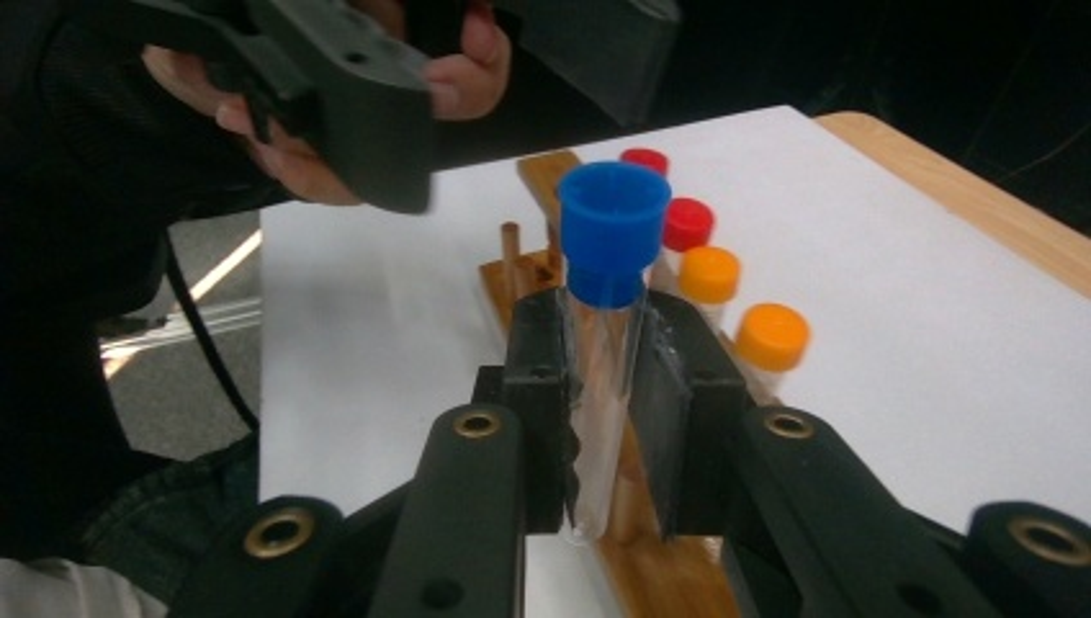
- Thinking about the blue cap at [613, 233], would the wooden rack at [531, 176] need to go farther away from the camera or closer to the camera to end up in the same spot?
= closer
- With the gripper camera view in mind, would the blue cap at [613, 233] be wider than 1 in?
= No
